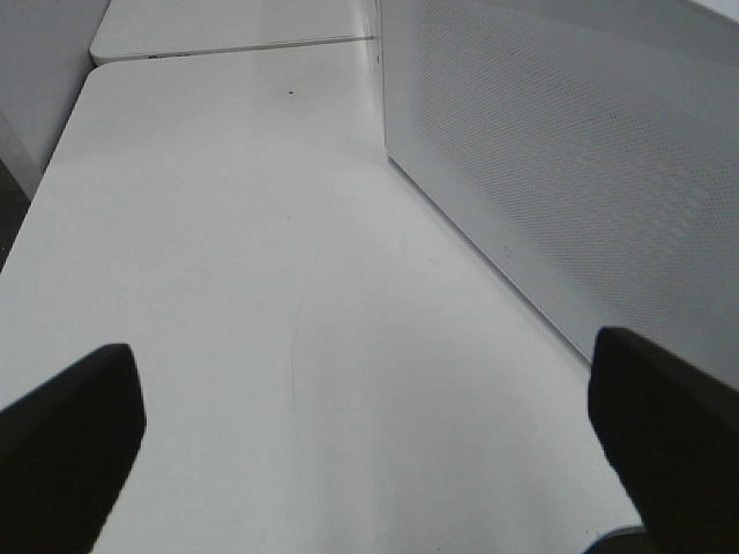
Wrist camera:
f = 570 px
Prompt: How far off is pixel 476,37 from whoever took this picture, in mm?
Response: Close to 355 mm.

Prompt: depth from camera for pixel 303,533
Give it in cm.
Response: About 33.1 cm.

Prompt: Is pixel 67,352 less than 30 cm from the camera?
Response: Nope

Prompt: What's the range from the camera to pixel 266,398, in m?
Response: Around 0.390 m.

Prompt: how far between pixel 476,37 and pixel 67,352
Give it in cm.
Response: It's about 36.2 cm.

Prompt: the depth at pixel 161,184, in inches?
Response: Approximately 21.6 in.

